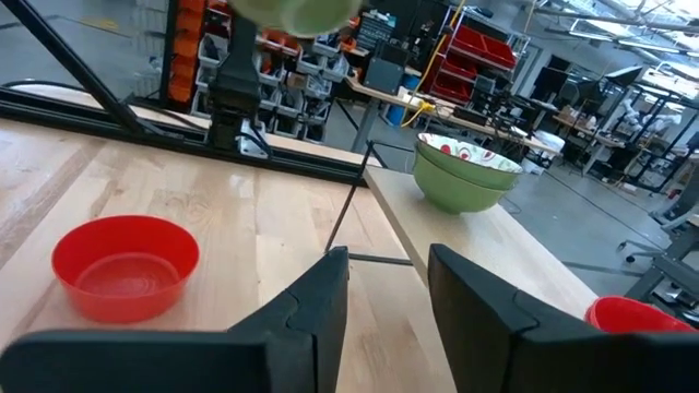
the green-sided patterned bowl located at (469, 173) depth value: 0.334 m.
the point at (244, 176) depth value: 0.617 m.
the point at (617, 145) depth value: 4.756 m.
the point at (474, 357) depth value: 0.073 m.
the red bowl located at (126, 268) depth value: 0.366 m.
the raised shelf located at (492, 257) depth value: 0.345 m.
